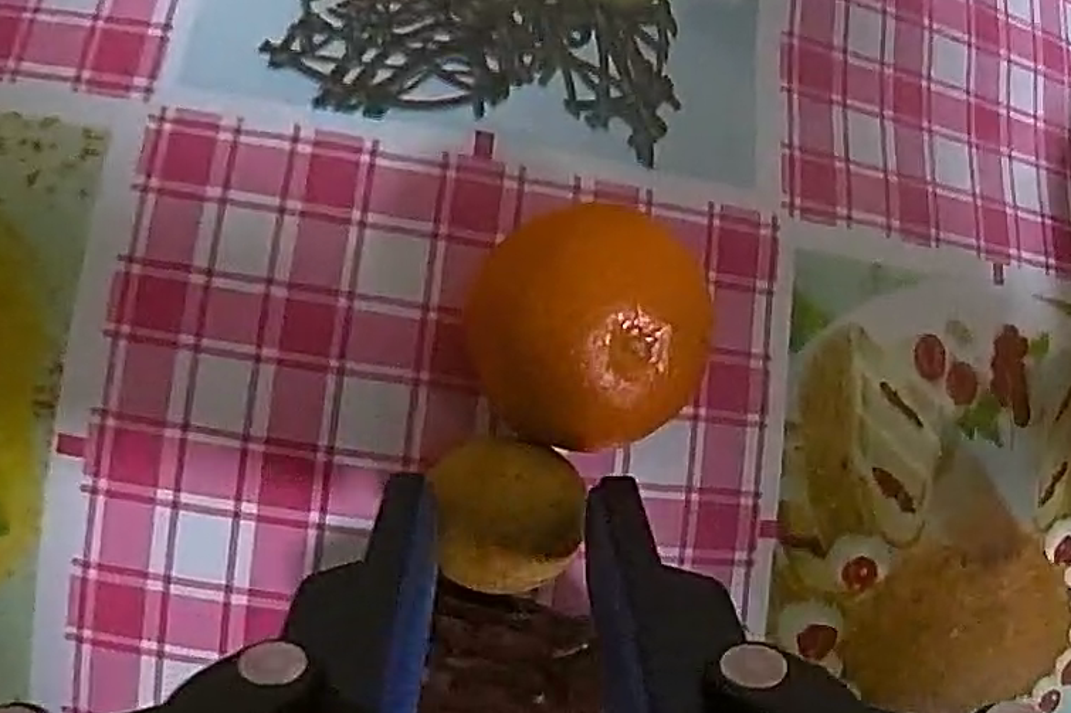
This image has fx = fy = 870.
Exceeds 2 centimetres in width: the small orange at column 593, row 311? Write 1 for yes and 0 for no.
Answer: 1
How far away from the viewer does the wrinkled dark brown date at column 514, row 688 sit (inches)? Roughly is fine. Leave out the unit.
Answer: 5
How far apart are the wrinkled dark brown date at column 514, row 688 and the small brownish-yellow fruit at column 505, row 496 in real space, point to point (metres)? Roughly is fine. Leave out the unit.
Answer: 0.03
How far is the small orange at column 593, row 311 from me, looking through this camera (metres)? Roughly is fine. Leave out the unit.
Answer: 0.13
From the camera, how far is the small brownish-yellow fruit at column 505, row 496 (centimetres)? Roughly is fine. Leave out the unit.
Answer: 13
